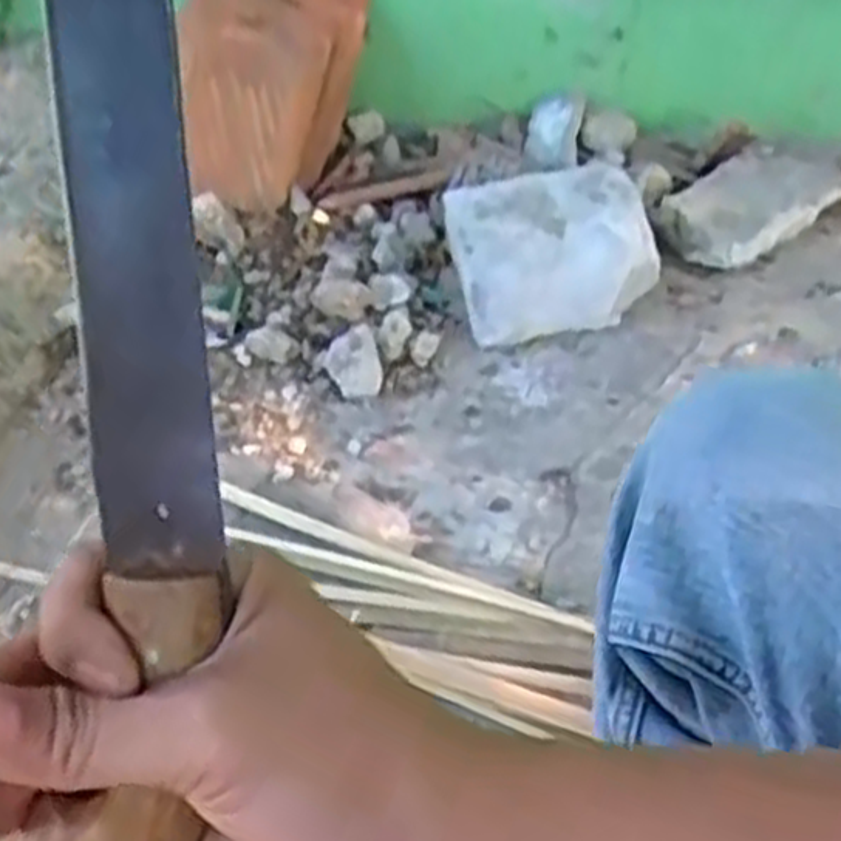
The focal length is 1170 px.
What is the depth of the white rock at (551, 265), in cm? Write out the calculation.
Edges: (457, 275), (653, 234)
Actual span: about 24.3 cm
Span in the image = sqrt((653 - 457)^2 + (275 - 234)^2) = 200 px
Depth = focal length * actual span / span in the image = 1170 * 24.3 / 200 = 142.2 cm
